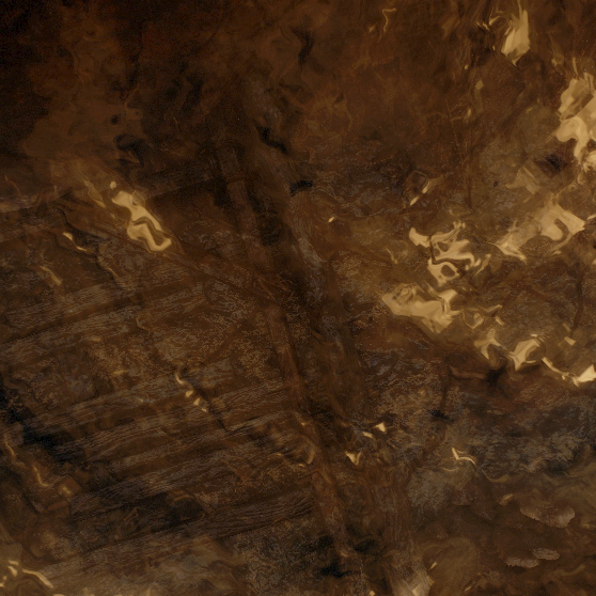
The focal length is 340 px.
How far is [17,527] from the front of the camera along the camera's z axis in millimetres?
3248

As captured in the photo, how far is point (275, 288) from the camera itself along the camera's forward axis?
8.99 ft

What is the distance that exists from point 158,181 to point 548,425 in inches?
188

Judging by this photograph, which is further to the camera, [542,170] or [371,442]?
[542,170]

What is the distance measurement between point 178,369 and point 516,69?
13.4 ft

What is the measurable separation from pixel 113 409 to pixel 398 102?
3.79 m

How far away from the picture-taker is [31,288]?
3560 millimetres

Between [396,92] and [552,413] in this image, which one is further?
[552,413]

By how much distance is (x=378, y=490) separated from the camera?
9.10ft

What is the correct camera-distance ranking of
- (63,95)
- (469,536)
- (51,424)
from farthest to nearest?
1. (469,536)
2. (51,424)
3. (63,95)

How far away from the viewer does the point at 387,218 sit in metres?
3.54

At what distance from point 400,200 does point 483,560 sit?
341 cm

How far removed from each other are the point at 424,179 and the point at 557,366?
249 centimetres

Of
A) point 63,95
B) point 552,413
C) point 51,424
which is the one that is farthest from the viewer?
point 552,413

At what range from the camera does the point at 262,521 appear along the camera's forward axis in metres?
2.99

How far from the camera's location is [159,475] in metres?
3.00

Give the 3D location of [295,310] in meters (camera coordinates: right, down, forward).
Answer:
(-0.03, 0.14, 3.58)

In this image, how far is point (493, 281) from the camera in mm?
3545

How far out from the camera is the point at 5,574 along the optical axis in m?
2.76

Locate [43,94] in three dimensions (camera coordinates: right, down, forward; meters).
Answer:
(-1.74, -1.38, 2.33)

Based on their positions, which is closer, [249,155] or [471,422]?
[249,155]

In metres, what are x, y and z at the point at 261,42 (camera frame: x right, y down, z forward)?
(-0.28, -1.91, 2.65)

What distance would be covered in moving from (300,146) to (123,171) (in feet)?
6.14
